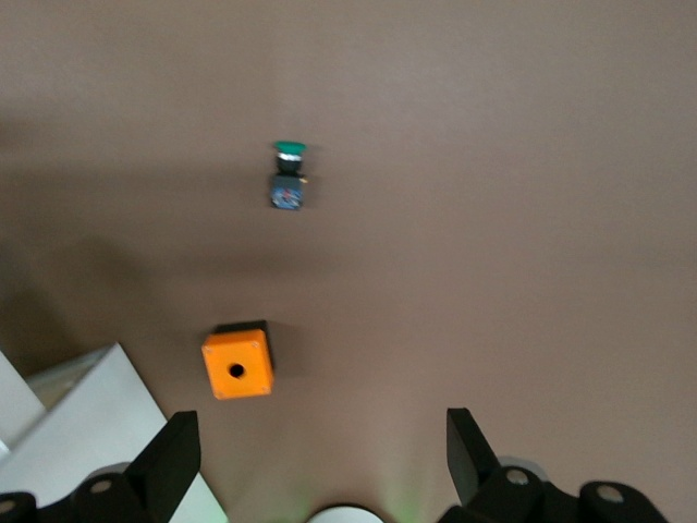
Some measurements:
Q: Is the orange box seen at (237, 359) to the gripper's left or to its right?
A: Left.
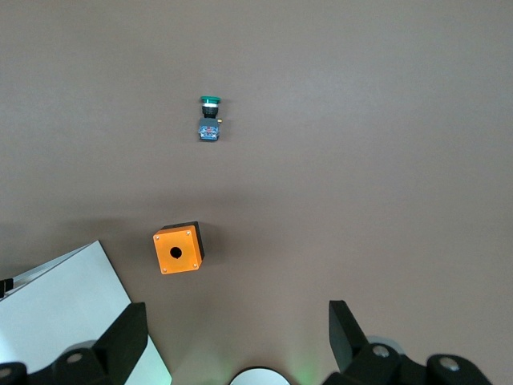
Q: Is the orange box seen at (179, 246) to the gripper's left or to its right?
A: Left.
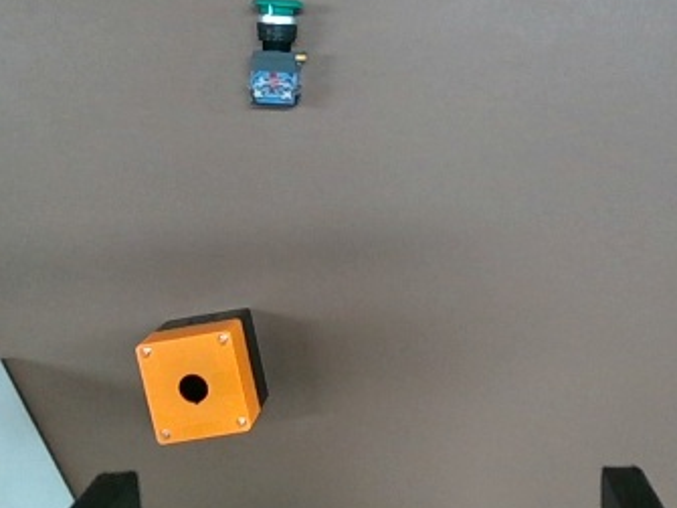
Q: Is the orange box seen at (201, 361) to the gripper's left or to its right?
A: Left.
